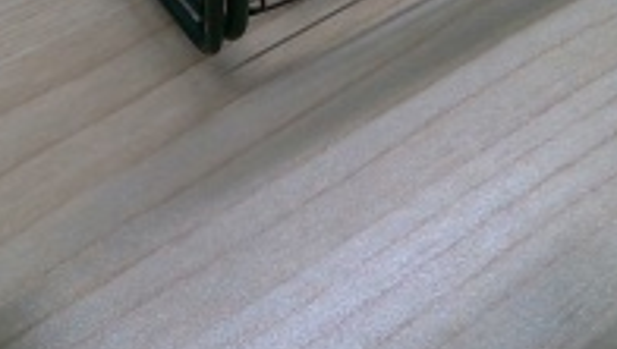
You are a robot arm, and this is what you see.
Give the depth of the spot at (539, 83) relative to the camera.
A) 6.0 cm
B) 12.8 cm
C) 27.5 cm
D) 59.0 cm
B
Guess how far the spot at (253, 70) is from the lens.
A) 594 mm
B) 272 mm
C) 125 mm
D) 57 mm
C
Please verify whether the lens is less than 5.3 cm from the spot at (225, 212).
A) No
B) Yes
A
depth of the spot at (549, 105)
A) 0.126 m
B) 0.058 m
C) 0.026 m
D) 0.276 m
A
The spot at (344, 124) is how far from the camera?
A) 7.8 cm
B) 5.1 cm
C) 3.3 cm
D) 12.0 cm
D
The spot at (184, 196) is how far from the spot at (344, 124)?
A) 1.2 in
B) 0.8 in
A
